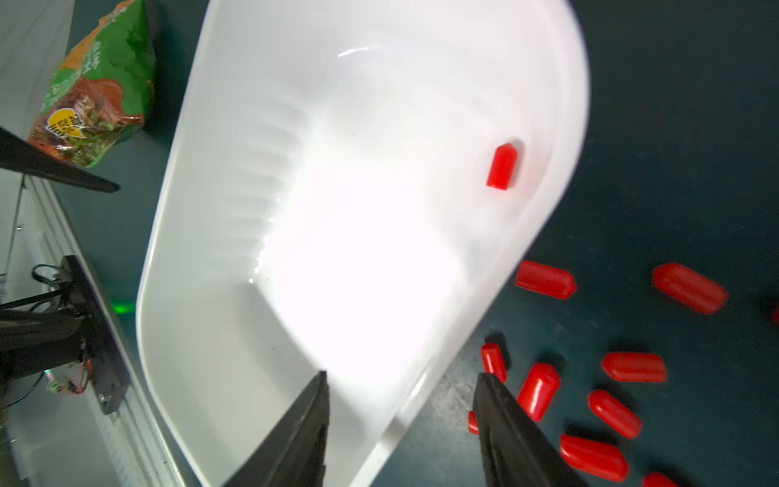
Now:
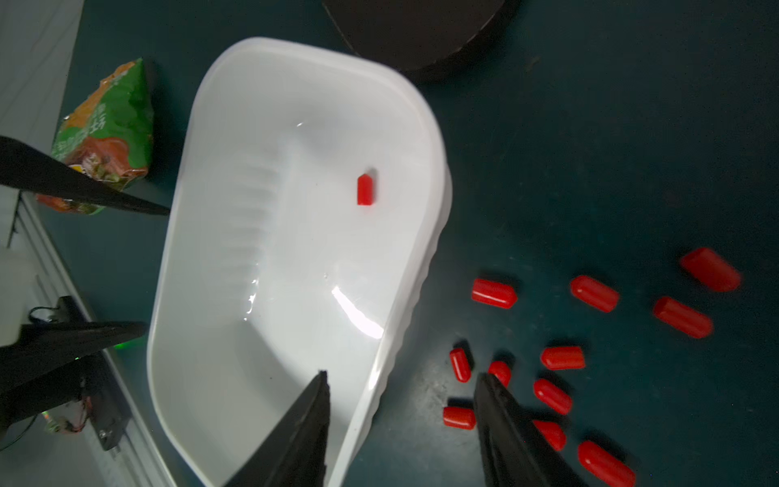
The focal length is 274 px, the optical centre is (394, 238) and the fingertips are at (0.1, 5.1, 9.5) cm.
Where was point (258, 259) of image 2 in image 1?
[272, 214]
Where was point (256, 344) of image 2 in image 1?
[261, 312]
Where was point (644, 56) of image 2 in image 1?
out of view
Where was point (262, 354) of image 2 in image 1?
[268, 323]
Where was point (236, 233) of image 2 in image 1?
[247, 181]
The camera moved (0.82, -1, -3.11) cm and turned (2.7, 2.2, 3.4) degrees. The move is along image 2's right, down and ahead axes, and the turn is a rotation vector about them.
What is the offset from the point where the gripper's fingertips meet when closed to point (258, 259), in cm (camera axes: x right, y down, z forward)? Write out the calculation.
Same point in image 1: (272, 214)
Lens distortion: small, but non-square pixels can throw off triangulation
Estimated depth: about 23.9 cm
Right of the camera = (x - centre x) * depth / focal length = (258 - 394) * 23.9 / 274 = -11.9 cm
Down from the camera = (y - centre y) * depth / focal length = (259 - 238) * 23.9 / 274 = 1.8 cm
From the fingertips = (right, down, depth) - fingertips = (-11.9, 1.8, 23.9) - (0.1, 5.1, 9.5) = (-12.0, -3.3, 14.4) cm
If I closed now, would that point be between the fingertips? no
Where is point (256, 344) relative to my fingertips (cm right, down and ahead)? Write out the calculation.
Same point in image 1: (261, 312)
Lens distortion: small
Corrected for the turn = (261, 312) rotated by (-2.7, -2.2, -3.4) degrees = (251, 336)
Parallax in y = 336 - 344 = -8 px, too small to triangulate
Estimated depth: about 22.6 cm
Right of the camera: about -11.4 cm
Down from the camera: about 8.2 cm
From the fingertips = (right, down, depth) - fingertips = (-11.4, 8.2, 22.6) - (0.1, 5.1, 9.5) = (-11.5, 3.1, 13.1) cm
If I closed now, would that point be between the fingertips? no
